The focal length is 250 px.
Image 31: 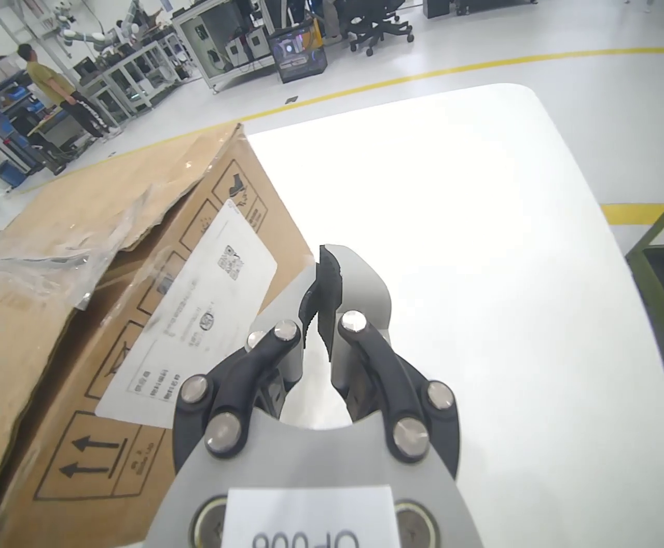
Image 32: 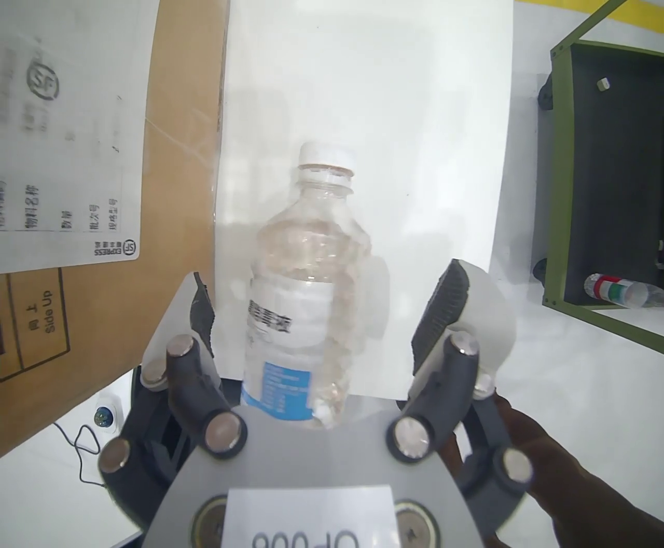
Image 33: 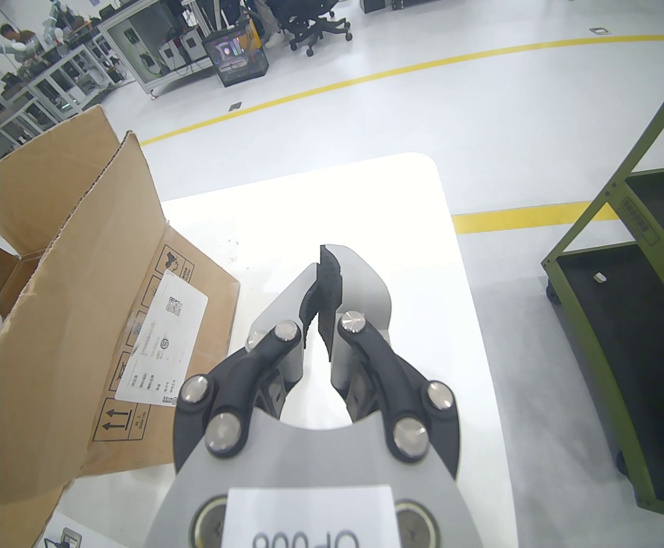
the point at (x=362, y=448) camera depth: 5.6 cm
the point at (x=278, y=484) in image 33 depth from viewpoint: 5.0 cm
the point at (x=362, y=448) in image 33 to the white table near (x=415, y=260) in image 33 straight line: 31.2 cm
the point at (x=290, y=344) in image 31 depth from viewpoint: 8.1 cm
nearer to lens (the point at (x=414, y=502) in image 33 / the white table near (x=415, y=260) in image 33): The point at (x=414, y=502) in image 33
